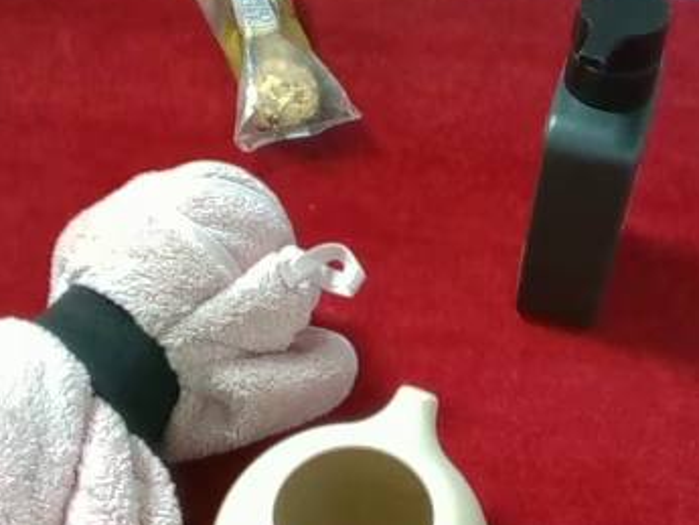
Say how far the surface at (78, 27) is from the surface at (475, 469). Answer in a sentence.
In the real scene, the surface at (78, 27) and the surface at (475, 469) are separated by 31.1 cm, point to point.
Looking at this photo, what's the depth of the surface at (610, 252)? Answer in a sentence.
From the lens, the surface at (610, 252) is about 44.6 cm away.
From where the camera is, is the surface at (475, 469) the more distant one compared to the surface at (430, 112)? Write 1 for yes and 0 for no.
0
what depth is the surface at (78, 27) at
Answer in a sentence.
Seen from the camera, the surface at (78, 27) lies at a depth of 60.7 cm.
What's the camera's distance to the surface at (341, 252)? Answer in a sentence.
The estimated depth of the surface at (341, 252) from the camera is 42.0 cm.
Let me check the distance from the surface at (323, 509) to the surface at (430, 112). Answer in a sentence.
The surface at (430, 112) lies at a distance from the surface at (323, 509) of about 23.7 cm.
